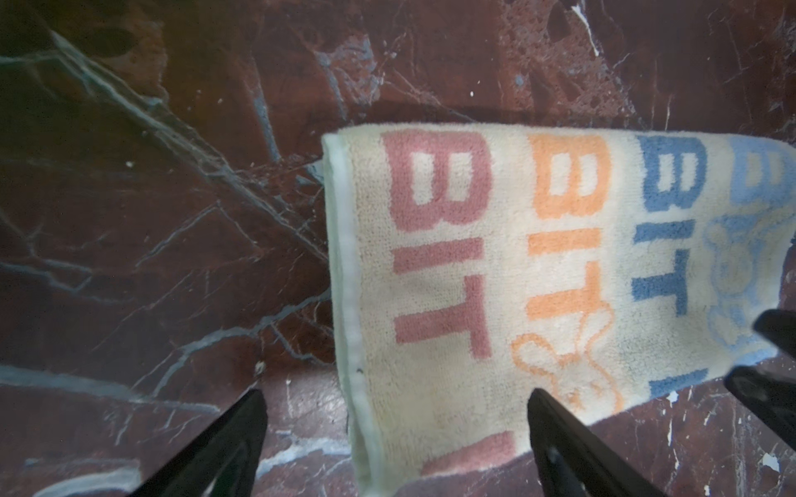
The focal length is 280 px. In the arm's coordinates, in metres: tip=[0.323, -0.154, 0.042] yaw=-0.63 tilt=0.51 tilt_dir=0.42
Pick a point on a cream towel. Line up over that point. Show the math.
Cream towel: at (452, 267)
Where the gripper would land: (387, 393)
Offset right in the picture: about 0.030 m
Offset up in the picture: about 0.042 m
Picture right, in the arm's axes = (cos(yaw), sin(yaw)) = (cos(-0.63), sin(-0.63)) = (0.808, -0.589)
Picture up, in the arm's axes = (-sin(yaw), cos(yaw)) = (0.589, 0.808)
Move = offset right * picture right + offset up * picture up = 0.030 * (0.808, -0.589) + 0.042 * (0.589, 0.808) = (0.049, 0.016) m
Goal = tip + move = (0.323, -0.154) + (0.049, 0.016) = (0.372, -0.138) m
Length of the move = sqrt(0.049^2 + 0.016^2) = 0.052 m
Lined up to begin with (within 0.02 m)? 0.052 >= 0.02, so no
